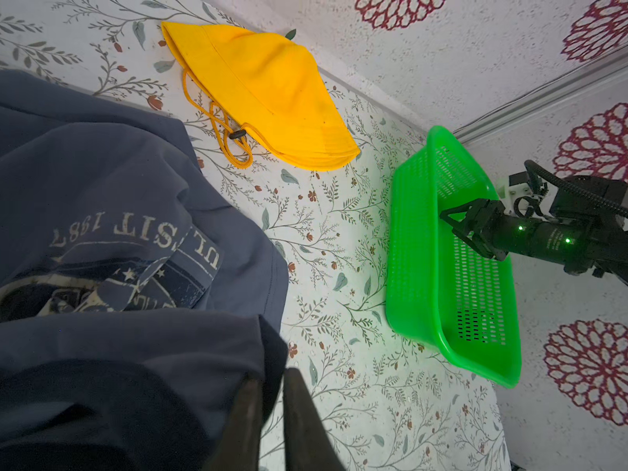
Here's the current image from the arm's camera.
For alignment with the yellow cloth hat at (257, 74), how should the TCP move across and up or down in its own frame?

Left: 0.020m, up: 0.107m.

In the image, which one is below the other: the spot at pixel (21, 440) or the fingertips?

The spot at pixel (21, 440).

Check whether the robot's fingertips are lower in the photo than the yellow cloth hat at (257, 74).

Yes.

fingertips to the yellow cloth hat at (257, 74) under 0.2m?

No.

